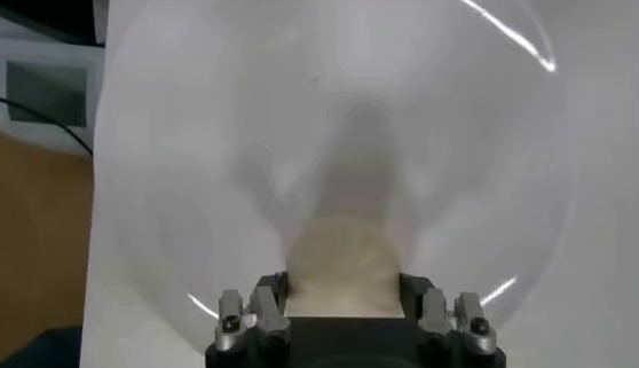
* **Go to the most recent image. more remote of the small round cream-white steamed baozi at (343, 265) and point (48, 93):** point (48, 93)
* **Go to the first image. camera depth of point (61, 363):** 31.9 inches
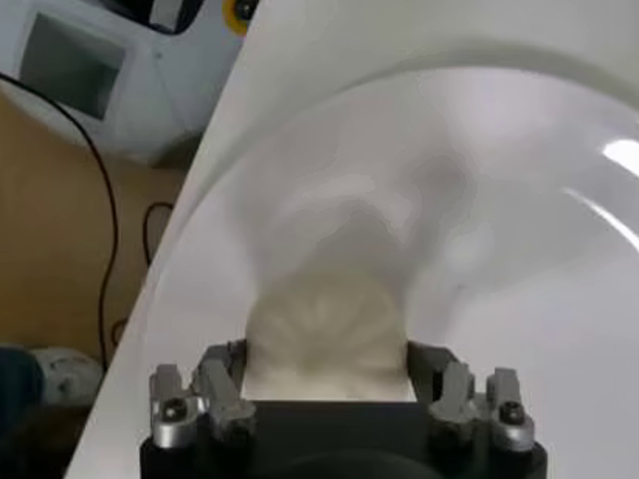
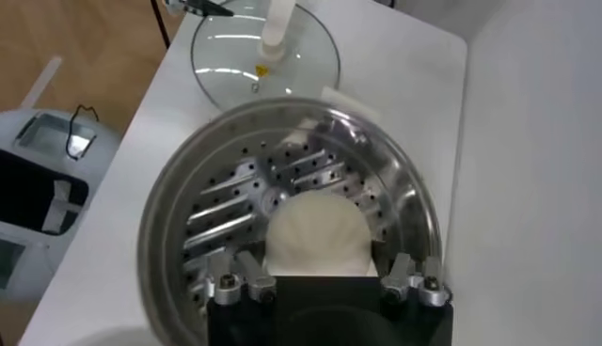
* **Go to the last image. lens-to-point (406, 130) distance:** 24.3 inches
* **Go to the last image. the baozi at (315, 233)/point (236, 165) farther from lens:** point (236, 165)
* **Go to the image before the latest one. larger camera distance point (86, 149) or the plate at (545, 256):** point (86, 149)
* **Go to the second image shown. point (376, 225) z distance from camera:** 10.5 inches
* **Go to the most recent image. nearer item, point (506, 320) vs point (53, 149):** point (506, 320)
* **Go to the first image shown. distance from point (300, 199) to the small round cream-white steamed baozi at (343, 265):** 2.5 inches
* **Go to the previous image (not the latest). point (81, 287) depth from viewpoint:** 41.9 inches
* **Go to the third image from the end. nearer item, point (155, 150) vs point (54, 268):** point (155, 150)
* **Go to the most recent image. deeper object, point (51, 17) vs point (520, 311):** point (51, 17)
